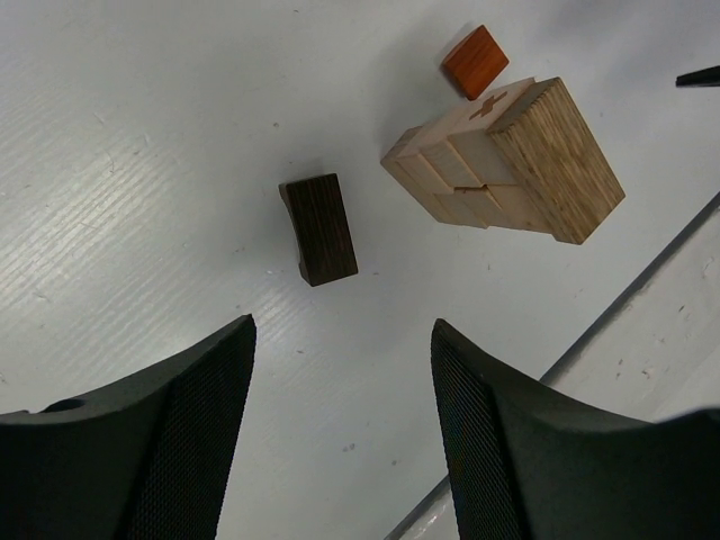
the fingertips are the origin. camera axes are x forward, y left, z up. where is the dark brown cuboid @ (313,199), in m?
(0.096, 0.019, 0.058)
